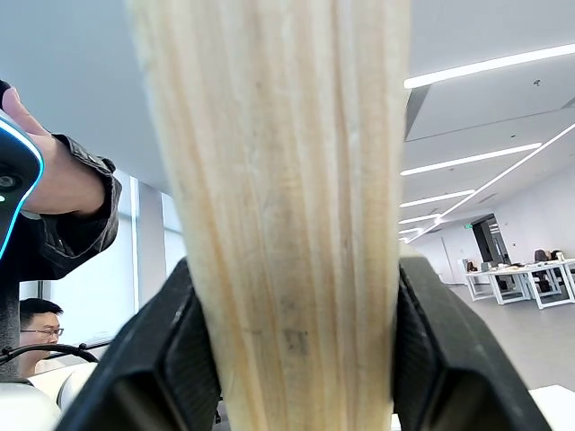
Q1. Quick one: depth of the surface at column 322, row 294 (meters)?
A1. 0.062 metres.

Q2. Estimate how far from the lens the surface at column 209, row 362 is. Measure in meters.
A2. It's about 0.068 metres away.

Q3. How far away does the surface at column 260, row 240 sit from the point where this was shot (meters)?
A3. Roughly 0.060 metres from the viewpoint.

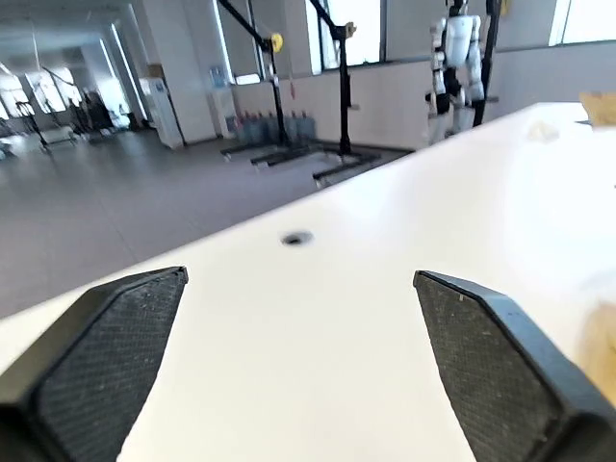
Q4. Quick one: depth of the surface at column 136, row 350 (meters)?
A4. 0.074 metres.

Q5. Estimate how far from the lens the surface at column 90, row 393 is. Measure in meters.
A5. It's about 0.061 metres away.

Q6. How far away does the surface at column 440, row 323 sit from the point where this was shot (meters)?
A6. Roughly 0.085 metres from the viewpoint.

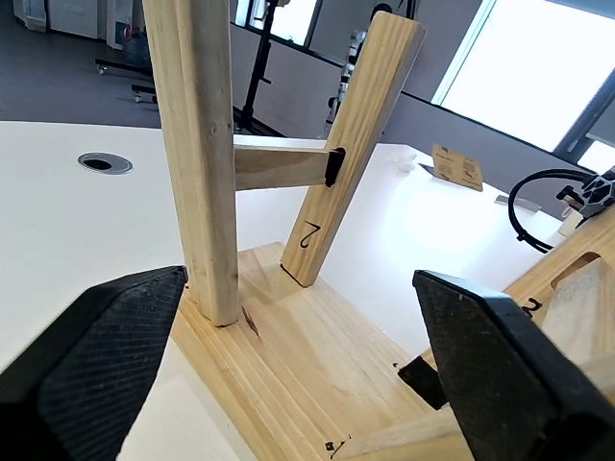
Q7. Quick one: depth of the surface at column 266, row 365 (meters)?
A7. 0.203 metres.

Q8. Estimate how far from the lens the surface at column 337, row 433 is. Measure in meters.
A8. It's about 0.179 metres away.

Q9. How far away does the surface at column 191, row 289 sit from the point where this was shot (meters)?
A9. Roughly 0.215 metres from the viewpoint.

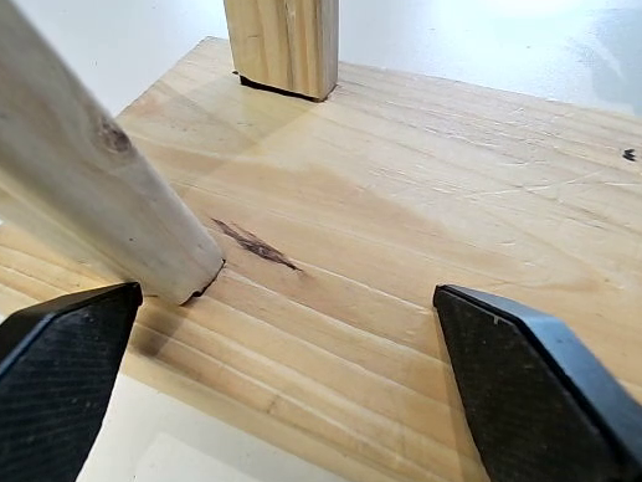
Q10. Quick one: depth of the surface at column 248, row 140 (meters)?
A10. 0.147 metres.

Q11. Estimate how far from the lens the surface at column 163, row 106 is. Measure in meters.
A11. It's about 0.154 metres away.

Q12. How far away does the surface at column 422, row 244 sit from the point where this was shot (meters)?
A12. Roughly 0.115 metres from the viewpoint.

